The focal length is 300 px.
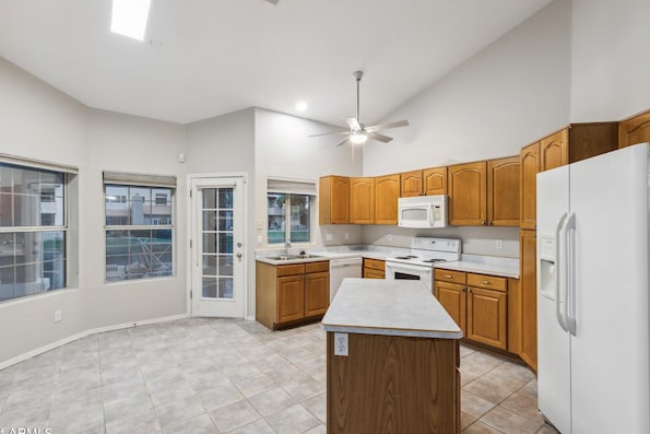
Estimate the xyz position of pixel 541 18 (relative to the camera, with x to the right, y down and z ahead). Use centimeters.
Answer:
(230, -212, 324)

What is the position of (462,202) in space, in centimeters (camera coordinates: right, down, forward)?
(173, -18, 378)

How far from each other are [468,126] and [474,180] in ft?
2.82

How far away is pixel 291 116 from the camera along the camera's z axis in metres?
4.70

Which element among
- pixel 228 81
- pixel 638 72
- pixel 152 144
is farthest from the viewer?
pixel 152 144

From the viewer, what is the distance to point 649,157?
1.33 metres

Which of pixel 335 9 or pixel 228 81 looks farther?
pixel 228 81

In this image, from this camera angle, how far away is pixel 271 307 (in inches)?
156

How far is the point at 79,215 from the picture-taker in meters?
3.76

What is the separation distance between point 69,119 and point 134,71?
1.17 metres

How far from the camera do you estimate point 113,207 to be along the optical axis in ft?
13.5

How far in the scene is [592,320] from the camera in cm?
163

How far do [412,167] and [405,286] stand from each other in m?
2.84

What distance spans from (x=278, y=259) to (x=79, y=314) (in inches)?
101

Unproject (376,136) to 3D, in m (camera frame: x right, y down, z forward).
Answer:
(0.62, -0.97, 3.63)

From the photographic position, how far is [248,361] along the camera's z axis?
309 centimetres

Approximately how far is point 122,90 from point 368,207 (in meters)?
3.68

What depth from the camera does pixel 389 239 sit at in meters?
5.13

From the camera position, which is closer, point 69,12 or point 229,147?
point 69,12

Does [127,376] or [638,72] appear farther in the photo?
[127,376]

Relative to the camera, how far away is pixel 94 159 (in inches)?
155

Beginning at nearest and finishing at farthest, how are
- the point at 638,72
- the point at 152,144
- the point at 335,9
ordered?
the point at 638,72
the point at 335,9
the point at 152,144

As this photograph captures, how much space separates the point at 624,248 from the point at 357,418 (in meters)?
1.53
